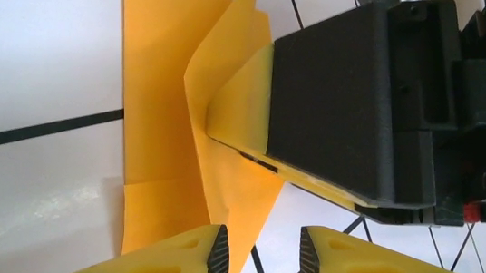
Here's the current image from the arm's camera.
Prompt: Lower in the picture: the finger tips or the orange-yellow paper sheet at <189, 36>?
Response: The finger tips.

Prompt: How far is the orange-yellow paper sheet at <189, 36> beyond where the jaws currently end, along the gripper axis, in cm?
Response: 9.9 cm.

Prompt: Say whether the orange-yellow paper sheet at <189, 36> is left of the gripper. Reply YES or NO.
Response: YES.

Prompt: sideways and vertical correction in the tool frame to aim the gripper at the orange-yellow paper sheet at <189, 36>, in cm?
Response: 3.5 cm to the left and 2.8 cm up.

